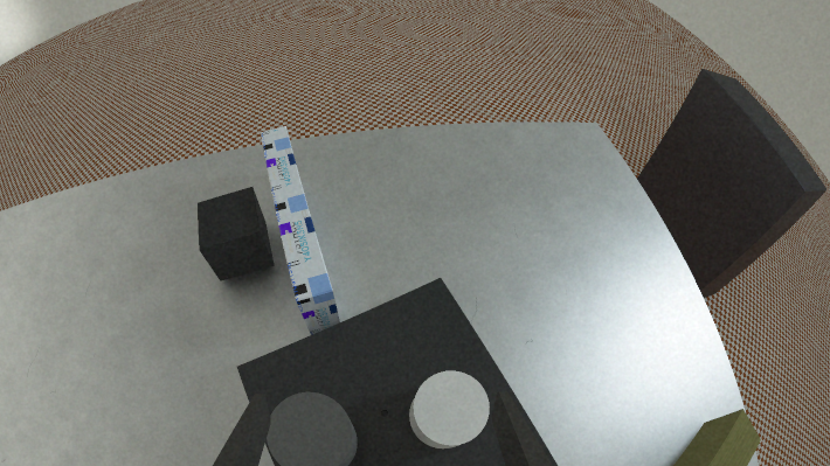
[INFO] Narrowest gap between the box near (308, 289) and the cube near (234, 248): 0.014 m
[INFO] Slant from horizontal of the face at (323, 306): 90°
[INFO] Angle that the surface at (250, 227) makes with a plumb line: 89°
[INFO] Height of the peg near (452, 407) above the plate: 0.026 m
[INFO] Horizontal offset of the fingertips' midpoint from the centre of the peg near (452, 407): 0.041 m
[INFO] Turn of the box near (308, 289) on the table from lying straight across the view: 68°
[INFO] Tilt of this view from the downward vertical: 36°
